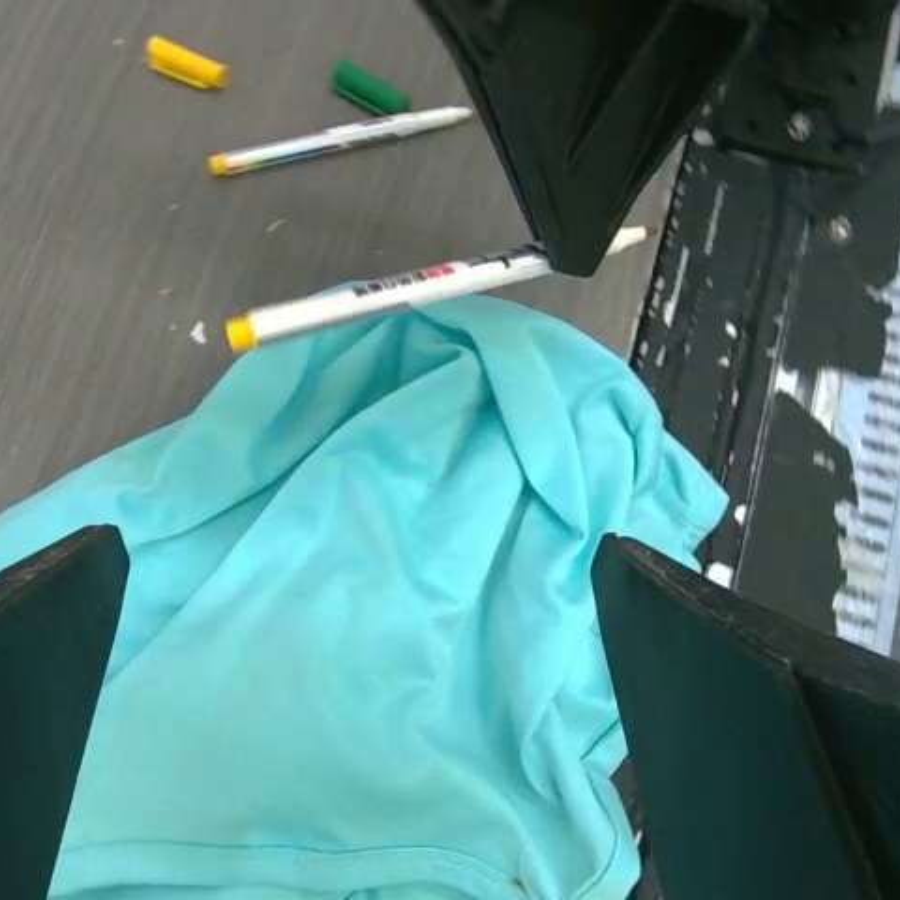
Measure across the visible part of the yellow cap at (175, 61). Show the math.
Physical size ≈ 4.4 cm
Edges: (146, 49), (225, 83)
Size in the image = sqrt((225 - 146)^2 + (83 - 49)^2) = 86 px
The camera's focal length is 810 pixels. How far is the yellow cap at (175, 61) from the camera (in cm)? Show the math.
Distance from the camera = focal length * physical size / size in the image = 810 * 4.4 / 86 = 41.4 cm
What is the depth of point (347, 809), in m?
0.277
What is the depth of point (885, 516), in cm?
34.2
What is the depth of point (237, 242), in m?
0.385
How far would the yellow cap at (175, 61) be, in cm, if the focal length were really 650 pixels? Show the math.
Distance from the camera = focal length * physical size / size in the image = 650 * 4.4 / 86 = 33.3 cm
